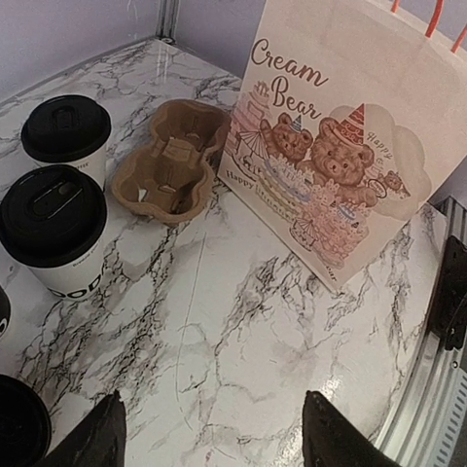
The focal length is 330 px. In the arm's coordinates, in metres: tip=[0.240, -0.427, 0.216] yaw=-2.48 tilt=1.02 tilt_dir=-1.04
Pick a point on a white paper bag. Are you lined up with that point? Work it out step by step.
White paper bag: pixel (358, 111)
Where the gripper would land if it went straight down: (170, 422)
Gap right in the picture ≈ 0.123 m
Gap up in the picture ≈ 0.205 m
Picture right, in the arm's axes = (cos(yaw), sin(yaw)) = (cos(-2.48), sin(-2.48)) = (-0.789, -0.614)
Picture up, in the arm's axes = (-sin(yaw), cos(yaw)) = (0.614, -0.789)
Move = gap right · picture right + gap up · picture up = 0.123 · (-0.789, -0.614) + 0.205 · (0.614, -0.789) = (0.029, -0.237) m
Target = tip + move = (0.240, -0.427) + (0.029, -0.237) = (0.269, -0.664) m
Length of the move = √(0.029² + (-0.237)²) = 0.239 m
Lined up (within 0.02 m)? 0.239 ≥ 0.02, so no
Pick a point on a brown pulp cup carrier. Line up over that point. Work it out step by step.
Brown pulp cup carrier: pixel (163, 180)
Where the gripper would land if it went straight down: (170, 422)
Gap right in the picture ≈ -0.021 m
Gap up in the picture ≈ 0.269 m
Picture right, in the arm's axes = (cos(yaw), sin(yaw)) = (cos(-2.48), sin(-2.48)) = (-0.789, -0.614)
Picture up, in the arm's axes = (-sin(yaw), cos(yaw)) = (0.614, -0.789)
Move = gap right · picture right + gap up · picture up = -0.021 · (-0.789, -0.614) + 0.269 · (0.614, -0.789) = (0.182, -0.199) m
Target = tip + move = (0.240, -0.427) + (0.182, -0.199) = (0.422, -0.626) m
Length of the move = √(0.182² + (-0.199)²) = 0.270 m
Lined up to begin with (within 0.02 m)? 0.270 ≥ 0.02, so no
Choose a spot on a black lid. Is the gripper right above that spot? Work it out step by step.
Black lid: pixel (66, 126)
Where the gripper would land if it went straight down: (170, 422)
Gap right in the picture ≈ -0.117 m
Gap up in the picture ≈ 0.226 m
Picture right, in the arm's axes = (cos(yaw), sin(yaw)) = (cos(-2.48), sin(-2.48)) = (-0.789, -0.614)
Picture up, in the arm's axes = (-sin(yaw), cos(yaw)) = (0.614, -0.789)
Move = gap right · picture right + gap up · picture up = -0.117 · (-0.789, -0.614) + 0.226 · (0.614, -0.789) = (0.231, -0.106) m
Target = tip + move = (0.240, -0.427) + (0.231, -0.106) = (0.471, -0.533) m
Length of the move = √(0.231² + (-0.106)²) = 0.254 m
Lined up (within 0.02 m)? 0.254 ≥ 0.02, so no
